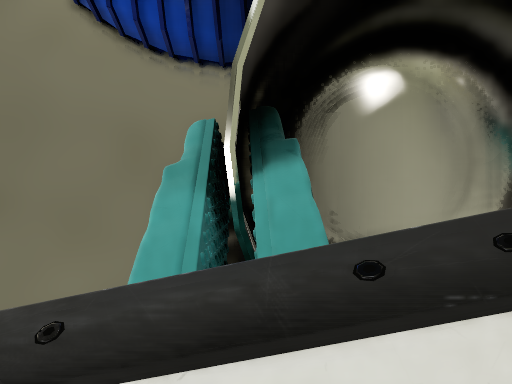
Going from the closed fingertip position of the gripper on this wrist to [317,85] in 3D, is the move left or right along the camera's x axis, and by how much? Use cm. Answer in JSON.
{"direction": "right", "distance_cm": 4.5}

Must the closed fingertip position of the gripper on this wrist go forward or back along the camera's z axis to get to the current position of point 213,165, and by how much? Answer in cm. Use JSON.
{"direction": "back", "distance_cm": 3.7}

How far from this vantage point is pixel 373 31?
0.904 ft

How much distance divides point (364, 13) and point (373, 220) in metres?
0.12

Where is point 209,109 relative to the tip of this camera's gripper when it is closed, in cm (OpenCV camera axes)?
(-2.6, -3.9, 14.5)

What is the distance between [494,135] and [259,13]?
0.22m

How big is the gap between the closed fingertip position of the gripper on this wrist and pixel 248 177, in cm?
6.6

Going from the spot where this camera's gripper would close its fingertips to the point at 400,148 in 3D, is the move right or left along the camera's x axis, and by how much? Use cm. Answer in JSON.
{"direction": "right", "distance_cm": 9.9}

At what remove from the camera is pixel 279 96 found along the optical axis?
0.893 feet

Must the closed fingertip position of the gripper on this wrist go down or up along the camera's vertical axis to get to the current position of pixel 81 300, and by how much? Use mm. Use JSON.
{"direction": "down", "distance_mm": 39}

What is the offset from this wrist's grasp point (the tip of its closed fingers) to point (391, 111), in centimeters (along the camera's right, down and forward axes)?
(9.3, -3.1, 10.9)

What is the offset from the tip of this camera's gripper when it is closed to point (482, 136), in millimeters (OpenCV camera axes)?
(151, -15, 109)

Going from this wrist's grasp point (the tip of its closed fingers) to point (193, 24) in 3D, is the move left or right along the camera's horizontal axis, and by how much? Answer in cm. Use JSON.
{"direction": "left", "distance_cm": 3.1}

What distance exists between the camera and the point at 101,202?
32.9cm

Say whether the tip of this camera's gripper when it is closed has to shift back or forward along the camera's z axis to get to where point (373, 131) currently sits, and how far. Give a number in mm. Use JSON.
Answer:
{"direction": "forward", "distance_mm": 109}

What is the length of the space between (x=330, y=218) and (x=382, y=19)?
123 millimetres

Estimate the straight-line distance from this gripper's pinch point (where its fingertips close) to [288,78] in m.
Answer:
0.10

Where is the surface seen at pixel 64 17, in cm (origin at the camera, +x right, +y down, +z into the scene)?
(-13.4, -12.3, 32.5)

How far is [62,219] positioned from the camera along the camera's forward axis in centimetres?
32.9

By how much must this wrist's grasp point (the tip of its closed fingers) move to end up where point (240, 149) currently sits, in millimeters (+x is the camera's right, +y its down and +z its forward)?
(-1, -2, 53)
